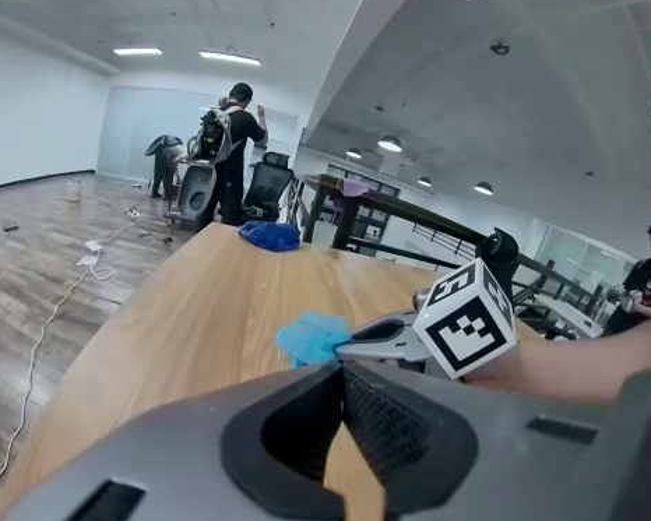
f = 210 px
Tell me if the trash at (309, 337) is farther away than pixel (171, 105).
no
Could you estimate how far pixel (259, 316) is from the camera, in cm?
Pixel (259, 316) sits about 34.6 cm away.
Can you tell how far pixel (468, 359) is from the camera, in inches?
Roughly 5.7 in.
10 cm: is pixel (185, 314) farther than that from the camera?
yes
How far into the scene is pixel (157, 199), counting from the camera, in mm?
Pixel (157, 199) sits about 3297 mm away.
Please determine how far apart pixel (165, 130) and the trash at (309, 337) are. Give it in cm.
~618.4 cm
